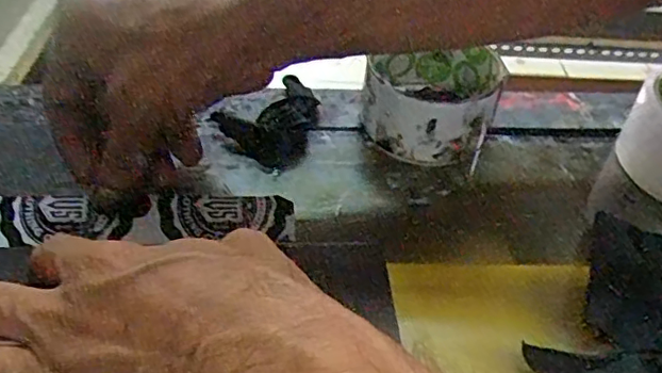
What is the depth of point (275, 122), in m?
0.369
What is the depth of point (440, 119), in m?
0.364
